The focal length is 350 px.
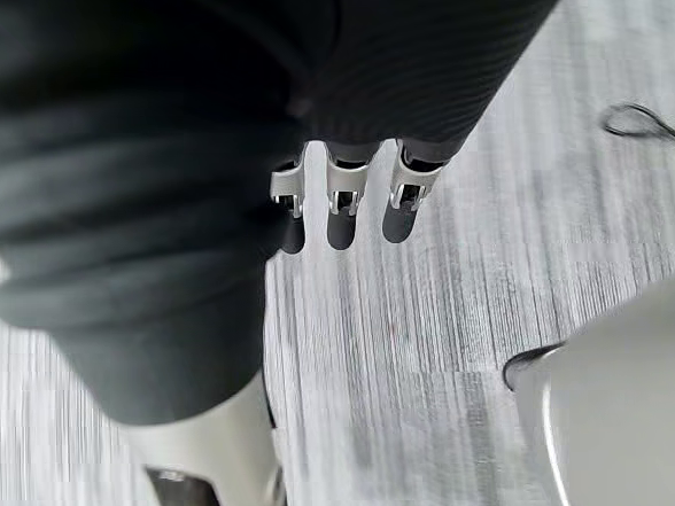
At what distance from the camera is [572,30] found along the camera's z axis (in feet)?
1.732

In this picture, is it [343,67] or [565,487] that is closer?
[343,67]

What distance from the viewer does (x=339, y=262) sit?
636 millimetres

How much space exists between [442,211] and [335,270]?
207 millimetres

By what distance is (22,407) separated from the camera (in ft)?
3.530

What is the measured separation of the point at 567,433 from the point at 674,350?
60 millimetres

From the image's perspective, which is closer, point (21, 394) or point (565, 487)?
point (565, 487)

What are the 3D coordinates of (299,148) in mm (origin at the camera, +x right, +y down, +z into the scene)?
(-7, -20, 68)

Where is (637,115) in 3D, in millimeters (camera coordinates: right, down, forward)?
(393, -180, 483)

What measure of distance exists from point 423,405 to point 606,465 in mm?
411

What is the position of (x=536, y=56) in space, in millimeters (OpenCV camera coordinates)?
(292, -288, 545)

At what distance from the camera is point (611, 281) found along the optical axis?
0.470 metres

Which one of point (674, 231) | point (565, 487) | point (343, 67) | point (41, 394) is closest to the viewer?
point (343, 67)

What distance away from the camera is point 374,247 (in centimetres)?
61.2

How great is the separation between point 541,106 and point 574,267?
9.40 inches

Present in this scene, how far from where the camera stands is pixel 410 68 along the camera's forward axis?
6.9cm

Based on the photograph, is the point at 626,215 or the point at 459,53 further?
the point at 626,215

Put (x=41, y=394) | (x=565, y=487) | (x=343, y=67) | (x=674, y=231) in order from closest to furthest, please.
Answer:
1. (x=343, y=67)
2. (x=565, y=487)
3. (x=674, y=231)
4. (x=41, y=394)

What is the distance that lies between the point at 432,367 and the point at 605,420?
1.301ft

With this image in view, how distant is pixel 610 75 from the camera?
0.502 meters

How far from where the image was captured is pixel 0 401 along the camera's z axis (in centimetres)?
115.3

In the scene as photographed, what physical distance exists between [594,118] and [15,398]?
171.0 cm

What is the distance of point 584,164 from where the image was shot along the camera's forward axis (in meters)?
0.501
